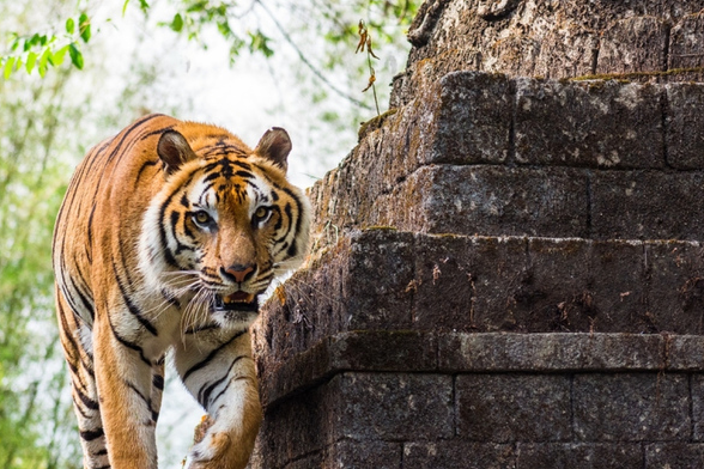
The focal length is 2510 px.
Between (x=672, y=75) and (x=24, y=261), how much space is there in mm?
22195

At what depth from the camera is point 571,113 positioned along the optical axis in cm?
1031

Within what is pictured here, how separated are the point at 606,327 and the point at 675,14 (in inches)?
90.9

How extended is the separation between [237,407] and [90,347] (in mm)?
1929

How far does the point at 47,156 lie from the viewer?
34.6m

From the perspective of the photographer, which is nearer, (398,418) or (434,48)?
(398,418)

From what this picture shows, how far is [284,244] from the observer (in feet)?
33.4

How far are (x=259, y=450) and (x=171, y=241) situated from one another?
236 centimetres

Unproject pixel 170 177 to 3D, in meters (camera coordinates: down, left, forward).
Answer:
(-0.23, 0.74, 10.26)

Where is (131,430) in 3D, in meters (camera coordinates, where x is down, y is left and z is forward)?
(0.77, 0.87, 9.91)

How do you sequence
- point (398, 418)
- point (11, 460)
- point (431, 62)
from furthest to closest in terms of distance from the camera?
point (11, 460) > point (431, 62) > point (398, 418)

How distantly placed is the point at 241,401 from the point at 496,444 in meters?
1.33

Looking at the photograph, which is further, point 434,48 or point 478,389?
point 434,48

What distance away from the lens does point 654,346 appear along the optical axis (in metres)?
9.57

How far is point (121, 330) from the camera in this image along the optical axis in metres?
10.3

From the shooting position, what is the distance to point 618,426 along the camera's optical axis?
9500 millimetres

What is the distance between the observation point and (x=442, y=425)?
9.33m

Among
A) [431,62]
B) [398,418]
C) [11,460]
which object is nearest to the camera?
[398,418]

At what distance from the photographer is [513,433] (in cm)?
938

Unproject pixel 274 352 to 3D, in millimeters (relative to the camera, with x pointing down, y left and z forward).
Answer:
(552, 361, 11770)

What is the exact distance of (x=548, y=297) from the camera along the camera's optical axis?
382 inches

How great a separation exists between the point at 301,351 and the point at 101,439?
6.24 ft

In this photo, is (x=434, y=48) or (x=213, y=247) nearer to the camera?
(x=213, y=247)
